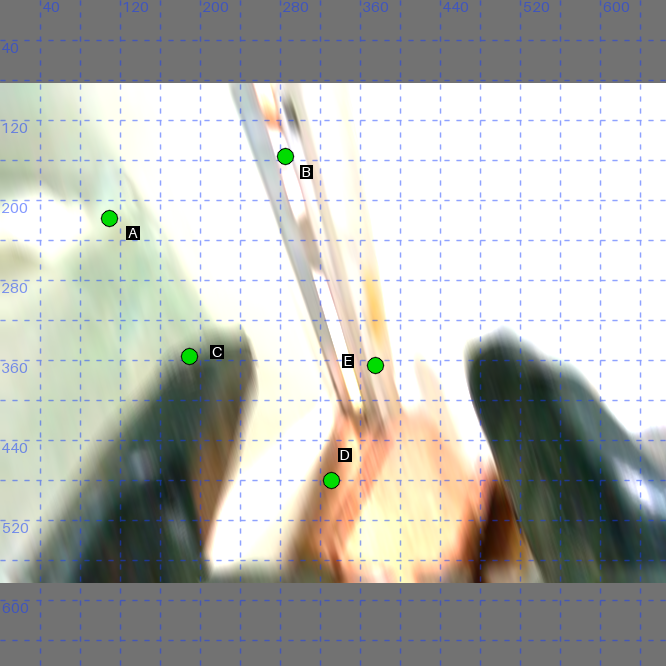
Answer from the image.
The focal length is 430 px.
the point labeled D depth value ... 395 millimetres
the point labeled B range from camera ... 201 millimetres
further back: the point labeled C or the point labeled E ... the point labeled E
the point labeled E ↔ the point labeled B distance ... 166 millimetres
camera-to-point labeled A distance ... 239 millimetres
